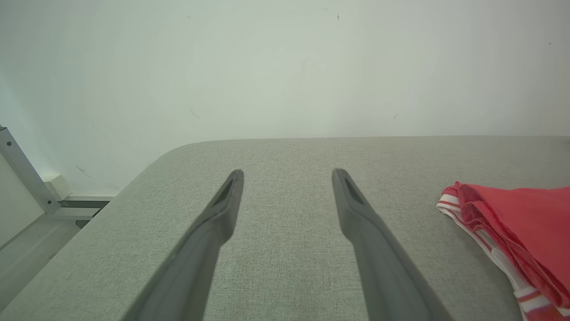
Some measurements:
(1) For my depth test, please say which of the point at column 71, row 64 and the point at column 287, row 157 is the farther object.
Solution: The point at column 71, row 64, by depth.
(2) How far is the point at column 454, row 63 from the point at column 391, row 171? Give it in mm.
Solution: Estimated: 448 millimetres.
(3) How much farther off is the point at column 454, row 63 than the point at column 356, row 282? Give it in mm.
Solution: Approximately 350 millimetres.
